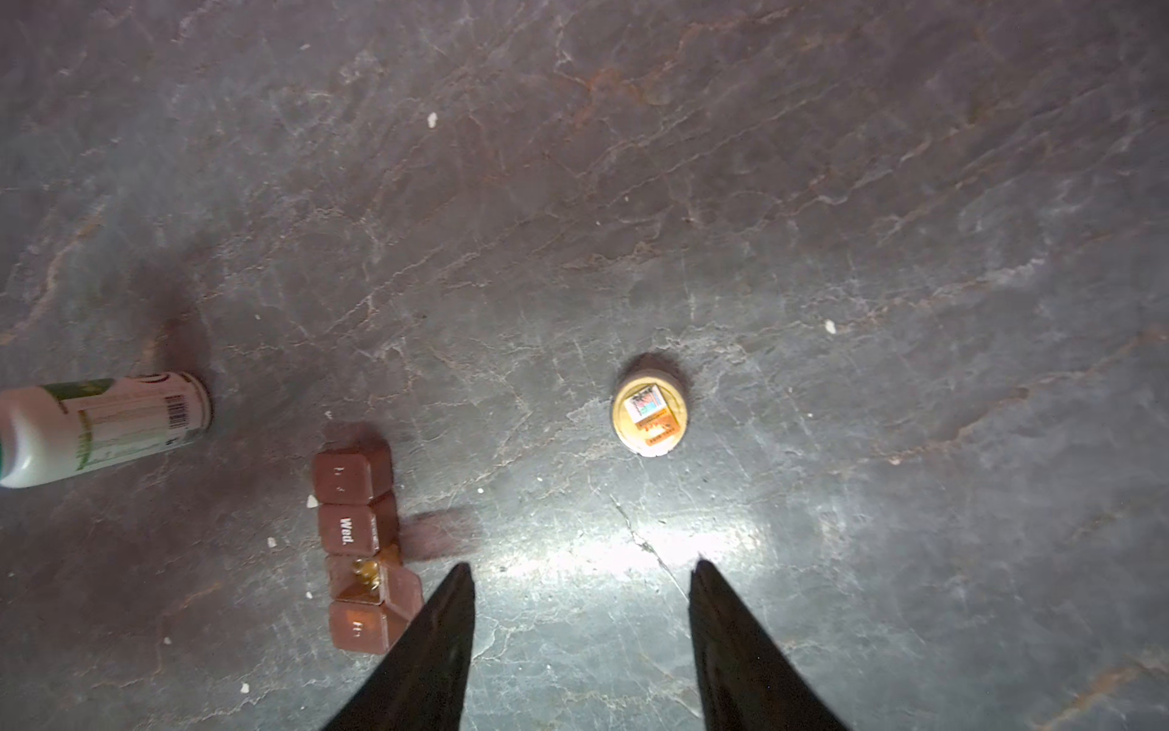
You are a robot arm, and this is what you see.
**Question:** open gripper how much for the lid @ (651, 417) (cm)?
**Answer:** Looks like 3.7cm.

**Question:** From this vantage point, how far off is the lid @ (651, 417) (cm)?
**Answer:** That's 20.3cm.

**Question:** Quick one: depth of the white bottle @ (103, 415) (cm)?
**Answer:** About 23.5cm.

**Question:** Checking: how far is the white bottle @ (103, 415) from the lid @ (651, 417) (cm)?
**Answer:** My estimate is 31.0cm.

